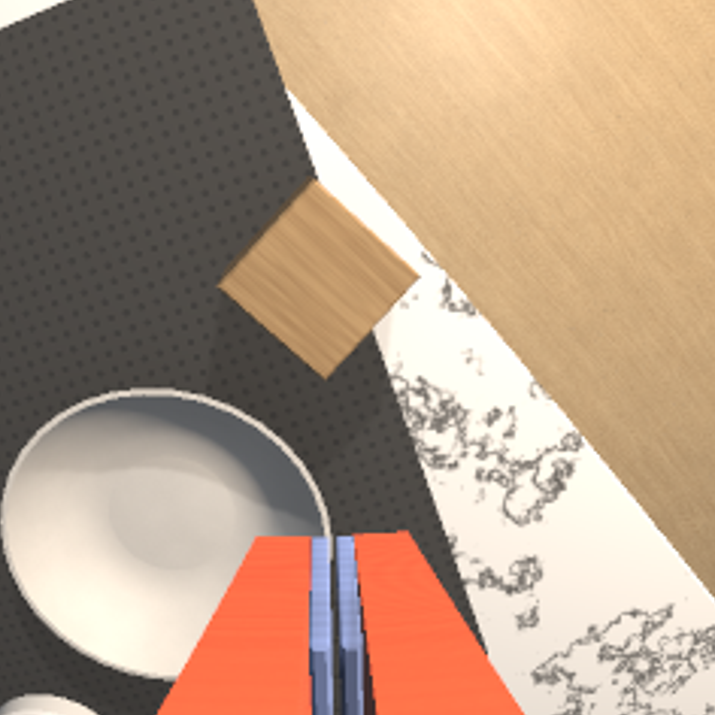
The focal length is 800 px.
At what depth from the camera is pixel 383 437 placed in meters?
0.433

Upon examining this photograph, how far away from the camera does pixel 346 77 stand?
119.9 centimetres

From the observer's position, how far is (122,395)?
368 millimetres

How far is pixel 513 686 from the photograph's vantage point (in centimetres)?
48.7

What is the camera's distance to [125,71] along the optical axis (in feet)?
1.219

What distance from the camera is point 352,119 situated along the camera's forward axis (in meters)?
1.217

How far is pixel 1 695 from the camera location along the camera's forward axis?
455 millimetres

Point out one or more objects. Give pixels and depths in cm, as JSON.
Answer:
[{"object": "bowl", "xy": [146, 519], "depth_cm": 42.8}, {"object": "block", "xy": [316, 277], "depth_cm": 34.4}]

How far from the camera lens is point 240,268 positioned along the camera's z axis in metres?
0.339
